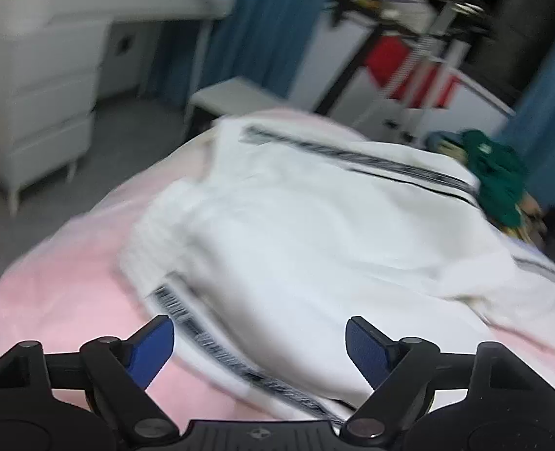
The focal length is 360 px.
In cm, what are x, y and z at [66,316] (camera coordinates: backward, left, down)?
(-24.6, 16.6, 7.1)

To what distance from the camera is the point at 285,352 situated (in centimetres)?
25.0

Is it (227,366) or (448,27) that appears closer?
(227,366)

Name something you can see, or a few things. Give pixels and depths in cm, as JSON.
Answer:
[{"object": "pink bedsheet", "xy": [62, 310], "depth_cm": 24.9}, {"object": "drying rack", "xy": [421, 50], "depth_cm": 112.5}]

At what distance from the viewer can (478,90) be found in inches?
61.78

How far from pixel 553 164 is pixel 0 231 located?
2519 millimetres

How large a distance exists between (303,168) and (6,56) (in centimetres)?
91.8

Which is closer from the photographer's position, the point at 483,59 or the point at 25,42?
the point at 25,42

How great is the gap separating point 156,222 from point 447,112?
5.922 feet

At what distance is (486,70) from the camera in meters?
1.60

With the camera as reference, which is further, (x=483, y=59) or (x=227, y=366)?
(x=483, y=59)

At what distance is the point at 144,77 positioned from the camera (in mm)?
1991

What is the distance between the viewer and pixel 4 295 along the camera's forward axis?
0.818 ft

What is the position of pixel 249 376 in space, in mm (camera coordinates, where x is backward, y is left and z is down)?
(-265, 21, 117)

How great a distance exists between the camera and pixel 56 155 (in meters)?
1.12

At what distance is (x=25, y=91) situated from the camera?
2.736 feet

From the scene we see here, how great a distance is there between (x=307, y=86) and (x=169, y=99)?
833 millimetres

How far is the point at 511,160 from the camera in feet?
4.66
